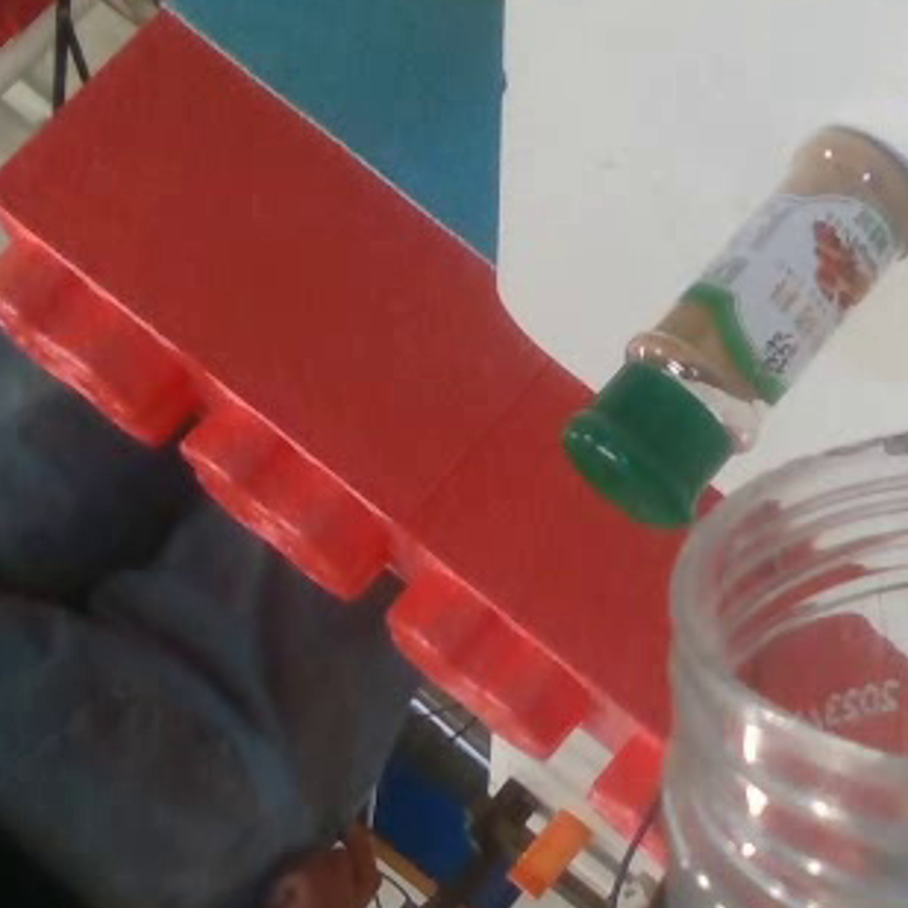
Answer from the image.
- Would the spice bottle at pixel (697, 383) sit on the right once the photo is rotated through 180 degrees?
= no
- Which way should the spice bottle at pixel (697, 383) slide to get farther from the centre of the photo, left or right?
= right
